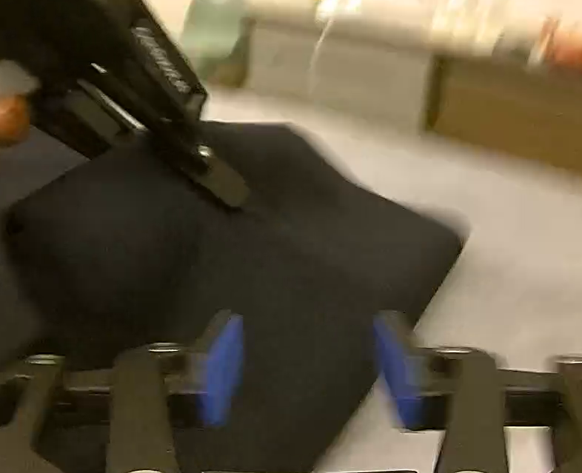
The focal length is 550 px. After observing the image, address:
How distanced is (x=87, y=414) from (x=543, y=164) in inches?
53.98

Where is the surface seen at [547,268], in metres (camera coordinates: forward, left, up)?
(0.396, -0.197, -0.026)

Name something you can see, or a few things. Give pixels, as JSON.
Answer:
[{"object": "garment", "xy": [155, 266]}]

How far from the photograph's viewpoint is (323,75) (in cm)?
149.0

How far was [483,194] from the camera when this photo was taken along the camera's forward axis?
20.13 inches

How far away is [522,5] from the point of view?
144.2 cm

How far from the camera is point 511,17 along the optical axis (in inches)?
58.07

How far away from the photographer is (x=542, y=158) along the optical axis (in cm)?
126.6

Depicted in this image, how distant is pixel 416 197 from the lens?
49.5 centimetres

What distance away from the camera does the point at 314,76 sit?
1.505 m

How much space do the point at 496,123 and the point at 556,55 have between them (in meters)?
0.286

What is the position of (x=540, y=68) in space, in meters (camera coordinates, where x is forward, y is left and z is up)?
(1.262, -0.634, 0.423)

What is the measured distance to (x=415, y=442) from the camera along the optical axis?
23.5 cm
